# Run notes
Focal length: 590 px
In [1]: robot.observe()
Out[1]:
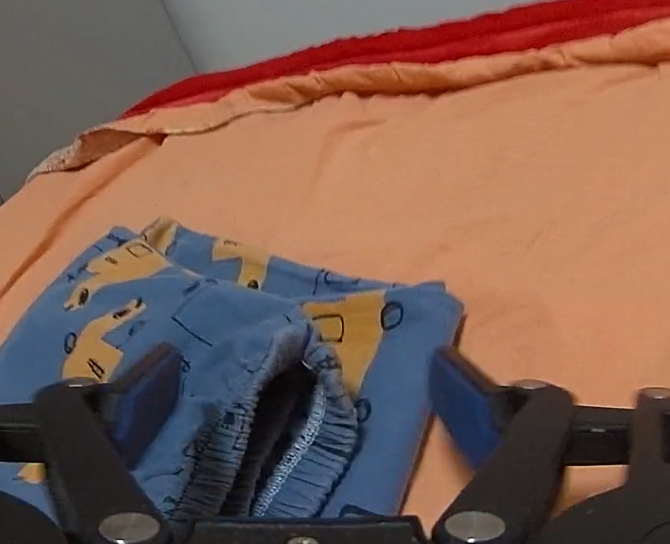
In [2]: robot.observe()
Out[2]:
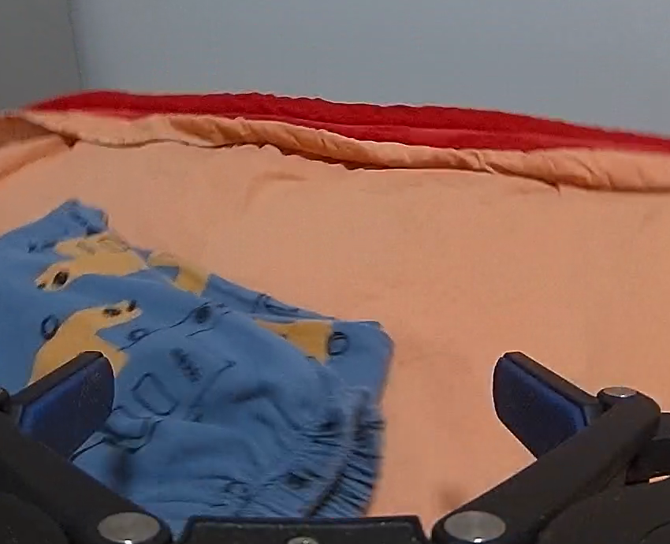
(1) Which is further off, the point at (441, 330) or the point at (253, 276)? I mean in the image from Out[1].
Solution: The point at (253, 276) is more distant.
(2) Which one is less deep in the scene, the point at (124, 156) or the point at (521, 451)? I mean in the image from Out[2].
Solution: The point at (521, 451), by the look of it.
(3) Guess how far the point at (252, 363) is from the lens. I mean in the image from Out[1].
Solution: Looks like 17.7 cm.
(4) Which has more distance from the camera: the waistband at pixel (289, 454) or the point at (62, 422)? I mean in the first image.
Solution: The waistband at pixel (289, 454).
